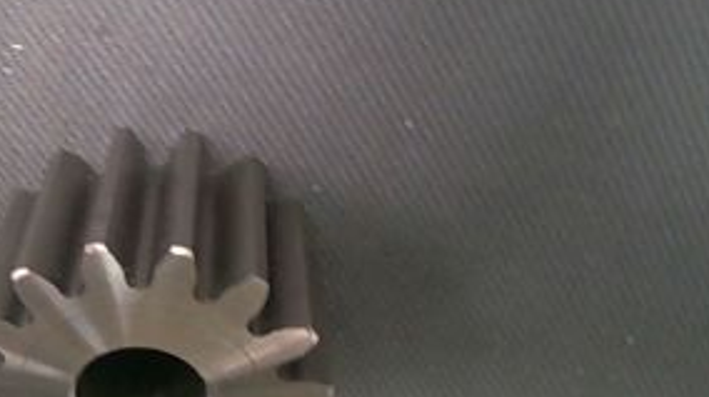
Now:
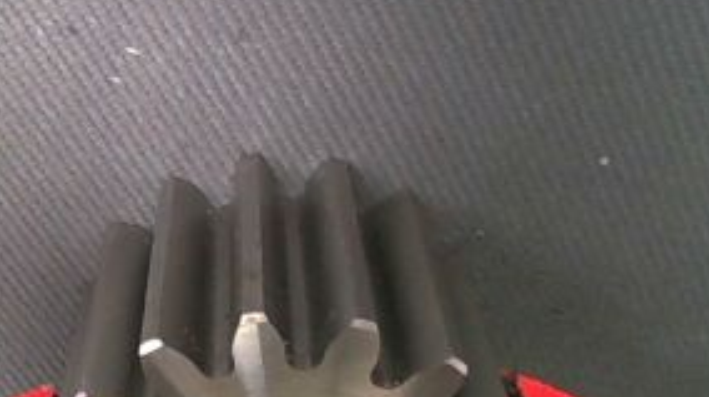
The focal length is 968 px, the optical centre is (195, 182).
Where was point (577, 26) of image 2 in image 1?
[371, 14]
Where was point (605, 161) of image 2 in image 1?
[410, 124]
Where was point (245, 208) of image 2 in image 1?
[109, 169]
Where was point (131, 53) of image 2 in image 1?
[16, 48]
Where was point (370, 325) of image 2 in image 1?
[186, 252]
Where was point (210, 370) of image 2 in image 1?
[68, 291]
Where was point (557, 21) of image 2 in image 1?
[354, 10]
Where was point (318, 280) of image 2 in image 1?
[160, 222]
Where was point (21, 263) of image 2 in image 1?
out of view
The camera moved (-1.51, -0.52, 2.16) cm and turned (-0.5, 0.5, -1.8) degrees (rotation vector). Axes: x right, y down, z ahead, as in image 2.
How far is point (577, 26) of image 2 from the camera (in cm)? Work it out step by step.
Match in image 1: (371, 14)
Lens distortion: small
With the camera's turn undone = (371, 14) rotated by (0.5, -0.5, 1.8) degrees = (368, 11)
Parallax in x = 368 - 577 = -209 px
Pixels from centre = 368 - 195 = 173 px
Depth = (focal length × move right - pixels from centre × move ahead) / parallax = (968 × (-1.51) - 173 × 2.16) / (-209) = (-1461.68 - 373.68) / (-209) = -1835.36 / (-209) = 8.8 cm
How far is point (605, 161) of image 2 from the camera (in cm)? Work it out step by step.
Match in image 1: (410, 124)
Lens distortion: small
With the camera's turn undone = (410, 124) rotated by (0.5, -0.5, 1.8) degrees = (403, 122)
Parallax in x = 403 - 605 = -202 px
Pixels from centre = 403 - 195 = 208 px
Depth = (focal length × move right - pixels from centre × move ahead) / parallax = (968 × (-1.51) - 208 × 2.16) / (-202) = (-1461.68 - 449.28) / (-202) = -1910.96 / (-202) = 9.5 cm
